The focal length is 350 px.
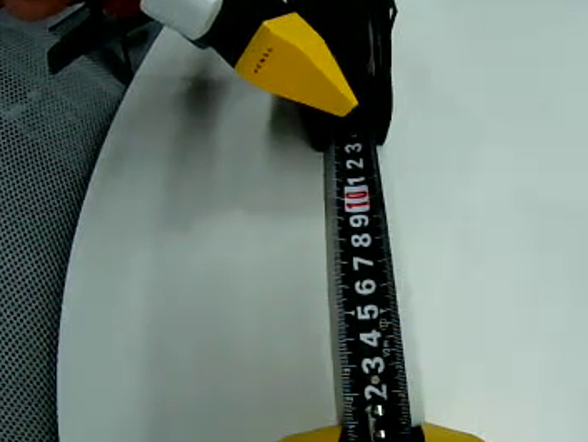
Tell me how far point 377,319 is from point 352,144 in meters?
0.083

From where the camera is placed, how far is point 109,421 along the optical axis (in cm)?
14.4

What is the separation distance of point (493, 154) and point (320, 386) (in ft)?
0.455

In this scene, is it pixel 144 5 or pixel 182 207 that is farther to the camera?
pixel 182 207

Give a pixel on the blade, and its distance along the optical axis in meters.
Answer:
[365, 312], 0.116 meters

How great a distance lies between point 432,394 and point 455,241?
0.067 metres

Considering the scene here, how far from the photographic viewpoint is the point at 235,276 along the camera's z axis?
16.1cm

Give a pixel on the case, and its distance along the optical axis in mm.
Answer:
(345,25), 137 mm

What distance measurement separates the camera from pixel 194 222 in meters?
0.183

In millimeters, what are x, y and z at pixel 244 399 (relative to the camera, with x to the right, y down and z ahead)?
(-24, 73, 134)

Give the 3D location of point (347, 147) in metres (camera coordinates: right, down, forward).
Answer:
(0.024, -0.034, 0.158)

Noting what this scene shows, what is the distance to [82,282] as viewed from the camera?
188 millimetres

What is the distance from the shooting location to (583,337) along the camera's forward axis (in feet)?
0.343

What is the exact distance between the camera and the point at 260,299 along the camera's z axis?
15.3 cm

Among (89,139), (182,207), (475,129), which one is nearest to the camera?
(475,129)

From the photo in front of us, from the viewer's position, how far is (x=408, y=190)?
0.520 ft

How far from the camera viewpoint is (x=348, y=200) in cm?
13.9

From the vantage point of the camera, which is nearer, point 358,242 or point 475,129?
point 358,242

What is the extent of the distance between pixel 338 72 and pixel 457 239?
0.087 m
